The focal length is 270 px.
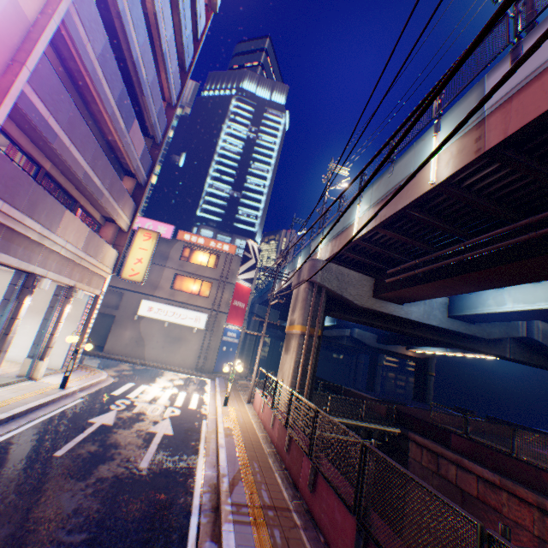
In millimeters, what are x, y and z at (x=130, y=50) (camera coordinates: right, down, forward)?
(-6310, -9851, 12055)

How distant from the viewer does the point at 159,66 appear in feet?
54.3

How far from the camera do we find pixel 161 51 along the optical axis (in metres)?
15.2

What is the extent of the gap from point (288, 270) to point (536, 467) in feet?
66.2

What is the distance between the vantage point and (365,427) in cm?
1828

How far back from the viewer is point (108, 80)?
1098 centimetres

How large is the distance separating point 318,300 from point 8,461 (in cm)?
1403

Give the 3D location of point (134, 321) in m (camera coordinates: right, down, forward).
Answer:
(-12.73, 4.35, 25.08)

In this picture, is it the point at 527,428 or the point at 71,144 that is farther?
the point at 527,428

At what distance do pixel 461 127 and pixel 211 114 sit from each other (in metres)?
72.6

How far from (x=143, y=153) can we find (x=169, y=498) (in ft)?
54.0

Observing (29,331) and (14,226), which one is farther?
(29,331)

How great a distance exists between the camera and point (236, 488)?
680cm

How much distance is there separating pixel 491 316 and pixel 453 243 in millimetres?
7398

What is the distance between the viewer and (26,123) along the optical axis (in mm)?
8844

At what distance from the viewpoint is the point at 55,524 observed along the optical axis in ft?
15.7

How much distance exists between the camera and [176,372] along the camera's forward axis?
76.4ft

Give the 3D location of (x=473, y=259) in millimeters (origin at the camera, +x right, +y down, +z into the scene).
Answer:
(7719, -545, 10578)

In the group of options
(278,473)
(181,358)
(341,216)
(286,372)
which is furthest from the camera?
(181,358)

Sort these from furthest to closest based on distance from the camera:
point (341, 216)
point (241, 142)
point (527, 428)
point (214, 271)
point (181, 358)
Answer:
1. point (241, 142)
2. point (527, 428)
3. point (214, 271)
4. point (181, 358)
5. point (341, 216)

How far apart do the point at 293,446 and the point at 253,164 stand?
62.2 m

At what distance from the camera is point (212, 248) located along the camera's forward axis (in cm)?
2784

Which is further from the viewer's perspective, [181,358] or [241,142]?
[241,142]
